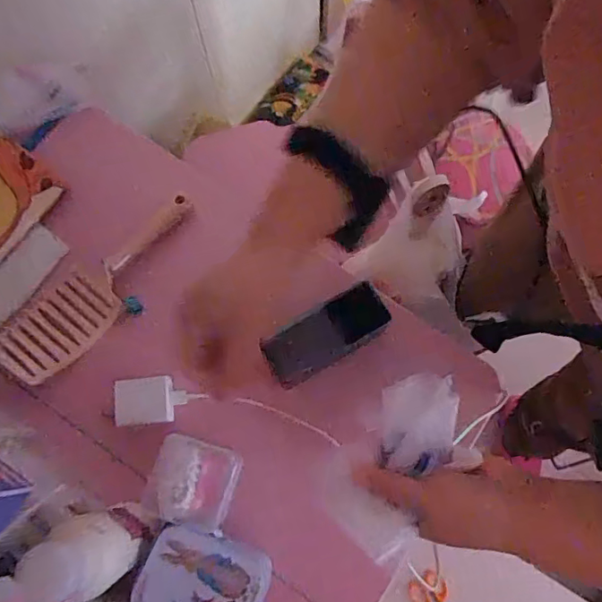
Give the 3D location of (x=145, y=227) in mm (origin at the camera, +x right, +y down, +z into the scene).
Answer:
(-171, -81, 600)

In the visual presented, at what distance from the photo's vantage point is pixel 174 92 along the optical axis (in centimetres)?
128.8

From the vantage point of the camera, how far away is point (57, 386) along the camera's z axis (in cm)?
54.8

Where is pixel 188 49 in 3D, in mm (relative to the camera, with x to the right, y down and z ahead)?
(-249, -559, 1216)

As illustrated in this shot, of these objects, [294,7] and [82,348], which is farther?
[294,7]

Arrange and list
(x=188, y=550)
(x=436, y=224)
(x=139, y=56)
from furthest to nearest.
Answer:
(x=139, y=56) → (x=436, y=224) → (x=188, y=550)

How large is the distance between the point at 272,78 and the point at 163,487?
3.917 ft

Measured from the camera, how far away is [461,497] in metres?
0.38

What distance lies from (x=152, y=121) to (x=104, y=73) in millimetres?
188

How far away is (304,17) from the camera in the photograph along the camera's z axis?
4.316 ft

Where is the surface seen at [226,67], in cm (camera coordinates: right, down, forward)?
(-17.8, -56.0, 130.5)

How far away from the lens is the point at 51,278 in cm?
59.0

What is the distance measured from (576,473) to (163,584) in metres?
0.35

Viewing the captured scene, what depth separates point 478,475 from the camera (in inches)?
14.97

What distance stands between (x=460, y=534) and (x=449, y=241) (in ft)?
1.67

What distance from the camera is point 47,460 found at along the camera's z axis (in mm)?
511

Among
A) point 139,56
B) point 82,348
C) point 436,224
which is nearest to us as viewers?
point 82,348

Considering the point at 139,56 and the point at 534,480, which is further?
the point at 139,56

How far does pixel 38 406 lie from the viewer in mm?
533

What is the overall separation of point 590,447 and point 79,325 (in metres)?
0.49

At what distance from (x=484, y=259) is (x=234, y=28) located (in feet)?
2.73

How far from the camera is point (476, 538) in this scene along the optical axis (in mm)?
365

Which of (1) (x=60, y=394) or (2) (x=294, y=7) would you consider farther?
(2) (x=294, y=7)
